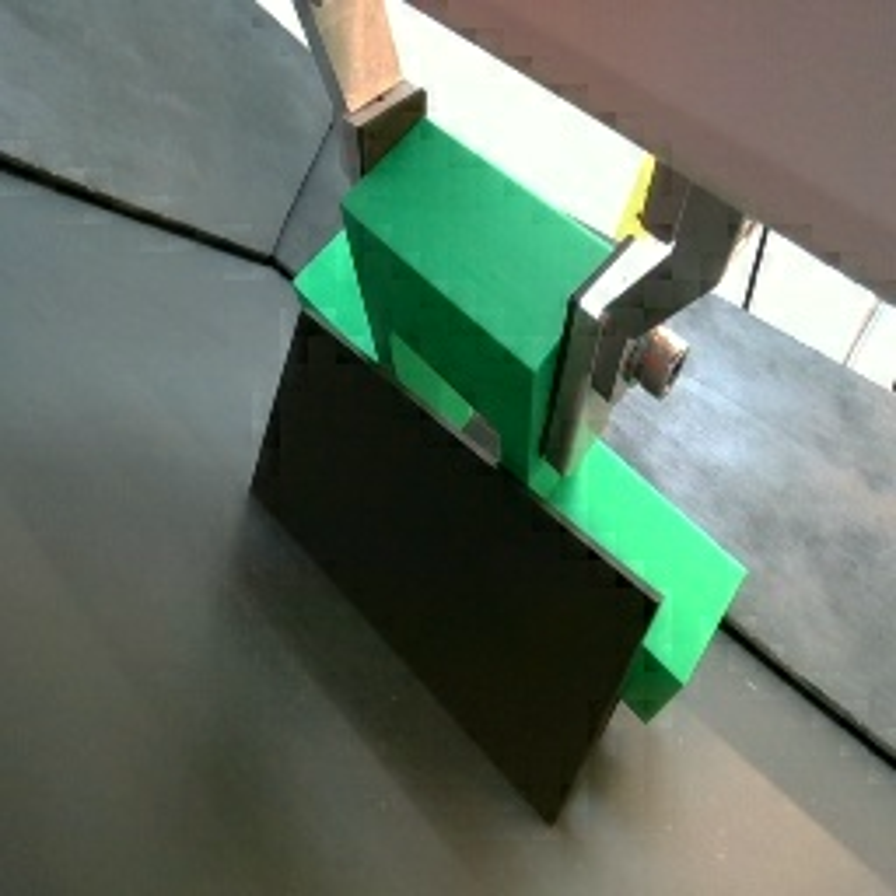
> I'd like the real length of the dark box-like fixture, please. Answer in centimeters. Use a full sentence.
The span of the dark box-like fixture along its longest direction is 11.7 cm.
> Tell me the distance from the viewpoint to the dark box-like fixture. Answer in centimeters. Use a full sentence.
The dark box-like fixture has a depth from the camera of 14.6 cm.
> Before the grasp: does the dark box-like fixture fit within a 2.4 cm grip aperture? Answer yes or no.
no
